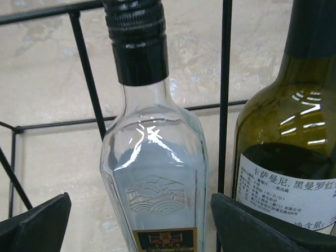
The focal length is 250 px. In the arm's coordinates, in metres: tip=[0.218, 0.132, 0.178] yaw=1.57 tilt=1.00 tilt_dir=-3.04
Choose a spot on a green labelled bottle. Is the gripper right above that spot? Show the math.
Green labelled bottle: at (304, 141)
Spot straight below the gripper: (141, 198)
Gap right in the picture ≈ 0.093 m
Gap up in the picture ≈ 0.030 m
Picture right, in the arm's axes = (cos(yaw), sin(yaw)) = (cos(1.57), sin(1.57)) = (0.001, 1.000)
Picture up, in the arm's axes = (-sin(yaw), cos(yaw)) = (-1.000, 0.001)
Move = gap right × picture right + gap up × picture up = 0.093 × (0.001, 1.000) + 0.030 × (-1.000, 0.001) = (-0.030, 0.093) m
Target = tip + move = (0.218, 0.132) + (-0.030, 0.093) = (0.188, 0.225) m
Length of the move = √((-0.030)² + 0.093²) = 0.098 m
Lined up (within 0.02 m)? 0.098 ≥ 0.02, so no
